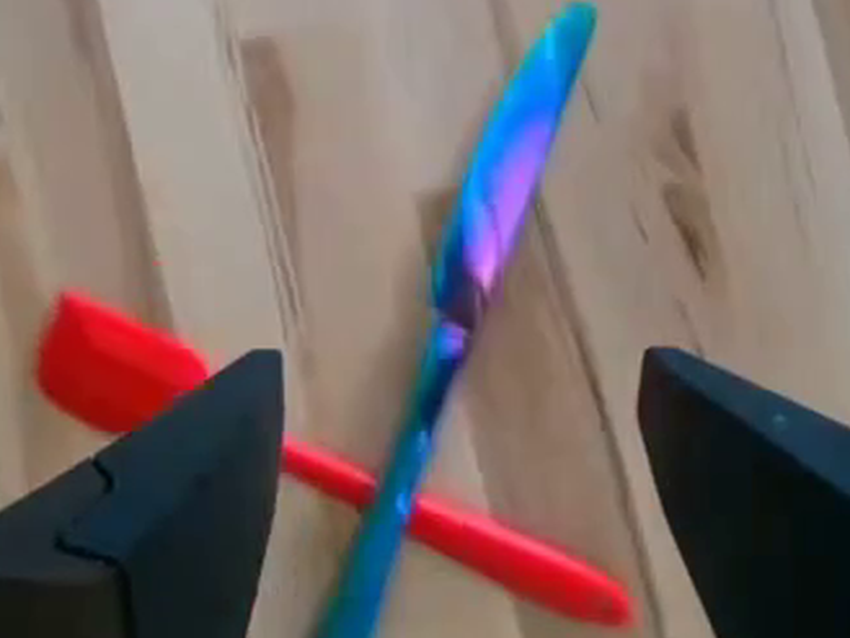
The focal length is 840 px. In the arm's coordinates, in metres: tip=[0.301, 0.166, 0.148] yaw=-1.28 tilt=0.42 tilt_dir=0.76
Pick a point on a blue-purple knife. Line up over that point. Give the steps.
Blue-purple knife: pixel (489, 236)
Spot straight below the gripper: (528, 299)
Error right in the picture ≈ -0.012 m
Error up in the picture ≈ 0.019 m
Picture right, in the arm's axes = (cos(yaw), sin(yaw)) = (cos(-1.28), sin(-1.28)) = (0.287, -0.958)
Picture up, in the arm's axes = (-sin(yaw), cos(yaw)) = (0.958, 0.287)
Move = error right × picture right + error up × picture up = -0.012 × (0.287, -0.958) + 0.019 × (0.958, 0.287) = (0.015, 0.017) m
New position = tip + move = (0.301, 0.166) + (0.015, 0.017) = (0.316, 0.183) m
Length of the move = √(0.015² + 0.017²) = 0.023 m
Lined up before the move (within 0.02 m)? 0.023 ≥ 0.02, so no
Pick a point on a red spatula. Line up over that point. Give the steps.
Red spatula: pixel (109, 370)
Spot straight below the gripper: (528, 299)
Error right in the picture ≈ -0.136 m
Error up in the picture ≈ -0.026 m
Picture right, in the arm's axes = (cos(yaw), sin(yaw)) = (cos(-1.28), sin(-1.28)) = (0.287, -0.958)
Picture up, in the arm's axes = (-sin(yaw), cos(yaw)) = (0.958, 0.287)
Move = error right × picture right + error up × picture up = -0.136 × (0.287, -0.958) + (-0.026) × (0.958, 0.287) = (-0.064, 0.123) m
New position = tip + move = (0.301, 0.166) + (-0.064, 0.123) = (0.237, 0.289) m
Length of the move = √((-0.064)² + 0.123²) = 0.139 m
Lined up before the move (within 0.02 m)? 0.139 ≥ 0.02, so no
